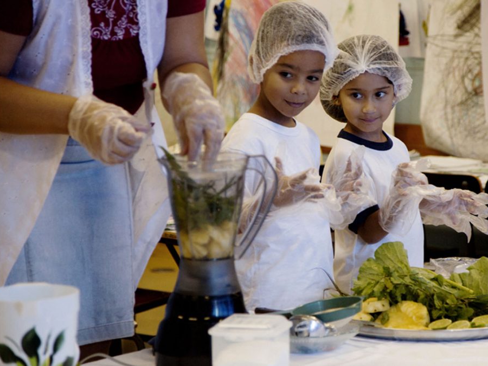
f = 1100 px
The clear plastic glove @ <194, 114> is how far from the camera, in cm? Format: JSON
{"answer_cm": 190.7}
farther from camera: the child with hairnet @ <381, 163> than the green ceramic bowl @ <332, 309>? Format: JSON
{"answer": true}
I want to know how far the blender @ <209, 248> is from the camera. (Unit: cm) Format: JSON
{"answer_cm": 179.4}
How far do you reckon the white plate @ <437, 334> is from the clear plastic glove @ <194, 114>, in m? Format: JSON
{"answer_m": 0.614}
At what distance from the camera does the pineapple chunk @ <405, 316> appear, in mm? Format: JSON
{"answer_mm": 2111}
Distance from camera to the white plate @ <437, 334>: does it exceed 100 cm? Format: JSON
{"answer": true}
